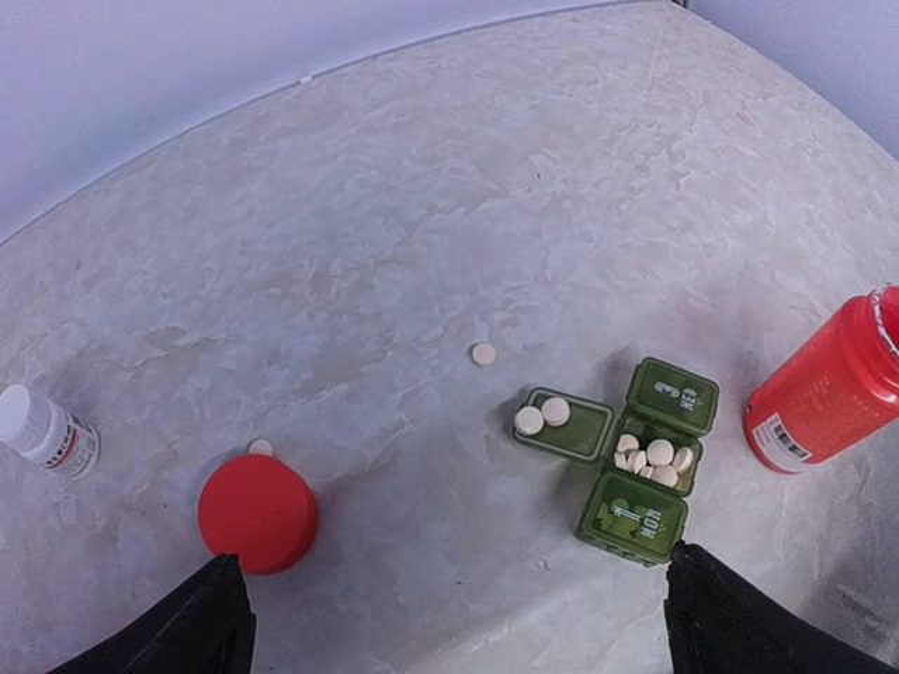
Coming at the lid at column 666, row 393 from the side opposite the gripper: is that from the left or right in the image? right
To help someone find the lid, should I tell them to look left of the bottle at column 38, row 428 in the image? no
